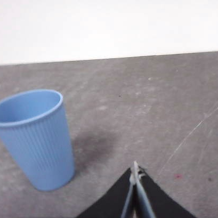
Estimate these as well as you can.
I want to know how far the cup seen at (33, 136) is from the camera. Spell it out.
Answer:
Twenty-five centimetres.
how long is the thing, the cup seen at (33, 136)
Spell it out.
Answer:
Twelve centimetres.
